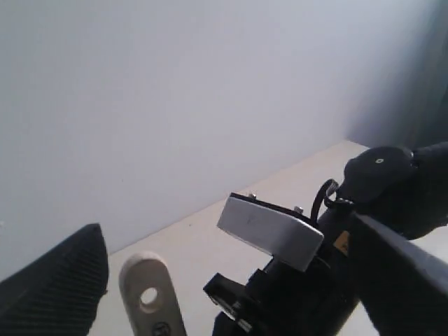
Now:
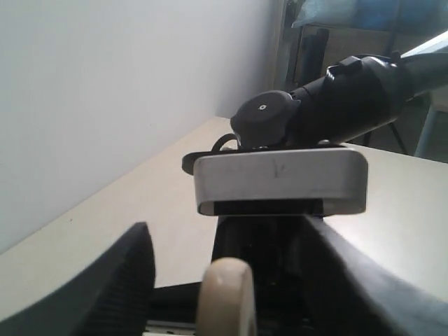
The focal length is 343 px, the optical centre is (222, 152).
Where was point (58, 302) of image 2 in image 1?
on the gripper
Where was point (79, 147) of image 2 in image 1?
[212, 159]
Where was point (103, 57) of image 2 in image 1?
[245, 80]
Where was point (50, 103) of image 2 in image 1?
[193, 120]
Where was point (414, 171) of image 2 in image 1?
out of view
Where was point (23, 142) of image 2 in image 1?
[168, 151]
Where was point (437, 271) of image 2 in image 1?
out of view
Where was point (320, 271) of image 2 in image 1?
on the gripper
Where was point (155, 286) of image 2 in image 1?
on the gripper
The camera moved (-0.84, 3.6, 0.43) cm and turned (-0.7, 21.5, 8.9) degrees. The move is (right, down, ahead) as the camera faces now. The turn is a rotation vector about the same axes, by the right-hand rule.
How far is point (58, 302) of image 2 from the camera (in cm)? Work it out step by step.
Match in image 1: it moves with the camera, so can't triangulate
Estimated depth ~ 7.1 cm
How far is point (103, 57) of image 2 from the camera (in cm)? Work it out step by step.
Match in image 1: (245, 80)
Lens distortion: small
Corrected for the turn = (245, 80) rotated by (0.7, -21.5, -8.9) degrees = (100, 79)
Disparity in y = 79 - 57 = 22 px
Pixels from centre = 79 - 152 = -73 px
Depth = (focal length * move down - pixels from centre * move ahead) / disparity = (343 * 3.6 - (-73) * 0.43) / 22 = (1234.8 - (-31.39)) / 22 = 1266.19 / 22 = 57.6 cm
